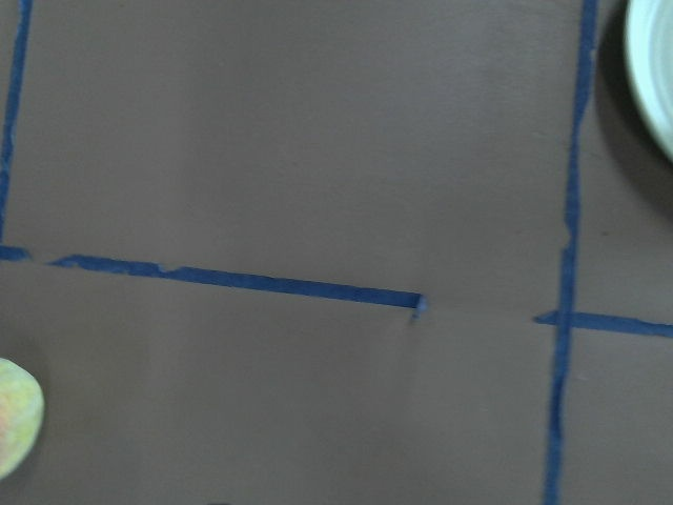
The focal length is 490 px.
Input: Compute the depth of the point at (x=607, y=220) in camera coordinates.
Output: About 0.319 metres
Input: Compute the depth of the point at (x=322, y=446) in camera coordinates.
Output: About 0.327 metres
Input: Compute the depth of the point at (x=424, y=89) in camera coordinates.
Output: About 0.334 metres
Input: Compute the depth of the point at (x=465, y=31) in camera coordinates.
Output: About 0.334 metres
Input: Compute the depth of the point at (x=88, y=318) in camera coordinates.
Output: About 0.345 metres
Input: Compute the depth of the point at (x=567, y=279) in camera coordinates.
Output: About 0.319 metres
